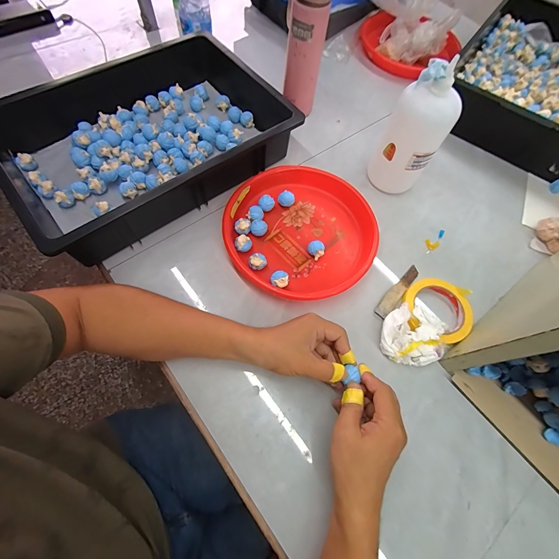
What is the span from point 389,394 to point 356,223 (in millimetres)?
290

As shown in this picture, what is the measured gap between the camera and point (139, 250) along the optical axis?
1.562ft

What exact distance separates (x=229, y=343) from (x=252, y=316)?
0.089 meters

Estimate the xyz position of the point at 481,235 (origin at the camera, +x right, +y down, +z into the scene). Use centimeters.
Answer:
(37.1, -8.1, 53.6)

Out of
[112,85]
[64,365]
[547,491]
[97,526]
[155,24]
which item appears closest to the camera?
[97,526]

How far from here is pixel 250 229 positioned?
1.606ft

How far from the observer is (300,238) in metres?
0.506

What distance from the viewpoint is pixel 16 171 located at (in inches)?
19.39

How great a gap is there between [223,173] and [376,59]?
1.860 ft

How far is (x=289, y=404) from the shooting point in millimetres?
396

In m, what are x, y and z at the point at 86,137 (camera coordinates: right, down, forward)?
(-0.338, -0.248, 0.511)

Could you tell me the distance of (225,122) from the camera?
564 millimetres

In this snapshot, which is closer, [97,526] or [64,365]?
[97,526]

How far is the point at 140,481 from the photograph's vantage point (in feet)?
1.319

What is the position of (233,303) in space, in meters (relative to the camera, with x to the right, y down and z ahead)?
(-0.071, 0.037, 0.452)

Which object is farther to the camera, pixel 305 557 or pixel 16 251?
pixel 16 251

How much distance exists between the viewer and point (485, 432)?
40.0 cm

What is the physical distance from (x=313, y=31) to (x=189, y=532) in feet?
2.644

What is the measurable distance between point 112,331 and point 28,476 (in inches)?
5.93

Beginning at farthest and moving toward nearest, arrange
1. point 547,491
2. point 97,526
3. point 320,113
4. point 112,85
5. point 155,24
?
point 155,24
point 320,113
point 112,85
point 547,491
point 97,526

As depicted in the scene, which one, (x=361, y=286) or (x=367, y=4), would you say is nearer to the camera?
(x=361, y=286)

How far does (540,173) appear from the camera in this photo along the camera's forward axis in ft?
1.957

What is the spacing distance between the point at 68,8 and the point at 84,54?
229mm
